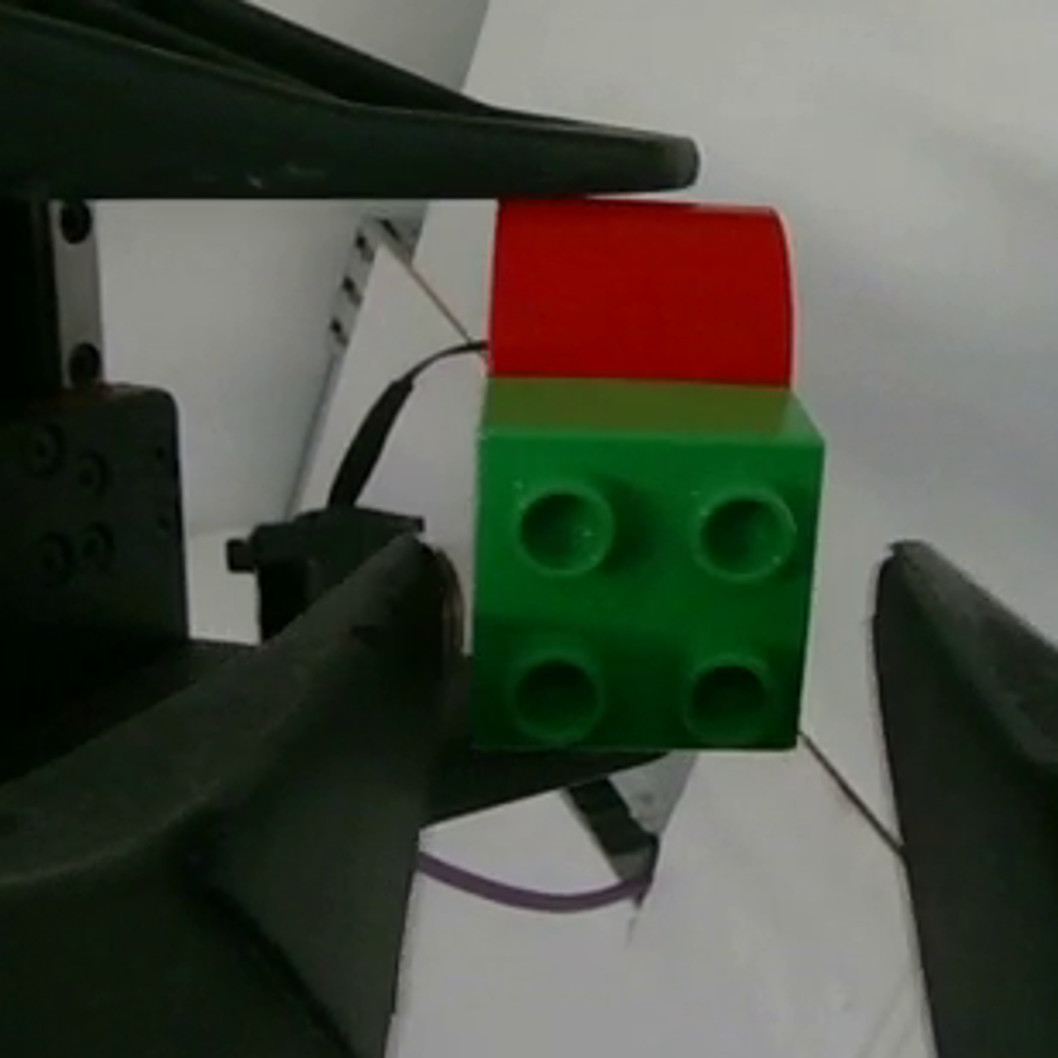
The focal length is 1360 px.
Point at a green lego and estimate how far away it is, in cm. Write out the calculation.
Location: (647, 513)
Endpoints: (642, 748), (653, 387)
Span in the image = √((653 - 642)² + (748 - 387)²) = 361 px
Real span ≈ 3.4 cm
Distance = focal length · real span / span in the image = 1360 · 3.4 / 361 = 12.8 cm
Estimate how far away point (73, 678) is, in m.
0.179
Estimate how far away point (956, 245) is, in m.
0.454
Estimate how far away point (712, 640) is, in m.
0.123
